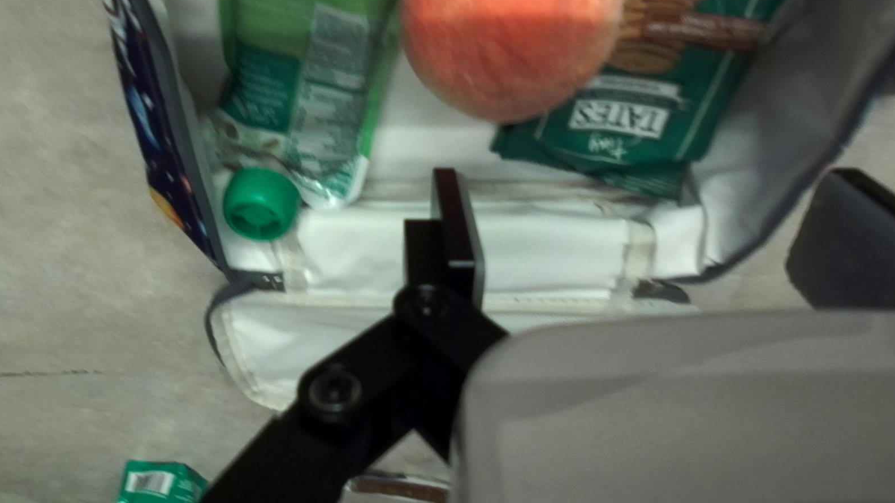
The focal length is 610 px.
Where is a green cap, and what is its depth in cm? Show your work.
Location: (261, 203)
Opposite edges: (225, 187), (295, 222)
Size in pixels = sqrt((295 - 225)^2 + (222 - 187)^2) = 78 px
Physical size: about 3.2 cm
Depth = focal length * physical size / size in pixels = 610 * 3.2 / 78 = 25.0 cm
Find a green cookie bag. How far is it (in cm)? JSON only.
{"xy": [665, 87], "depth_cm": 23.7}
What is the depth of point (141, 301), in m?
0.39
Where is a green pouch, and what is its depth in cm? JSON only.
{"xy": [302, 63], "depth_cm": 23.3}
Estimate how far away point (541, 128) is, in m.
0.26
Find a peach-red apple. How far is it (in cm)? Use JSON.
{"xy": [512, 20], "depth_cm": 17.5}
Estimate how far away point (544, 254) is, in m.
0.28
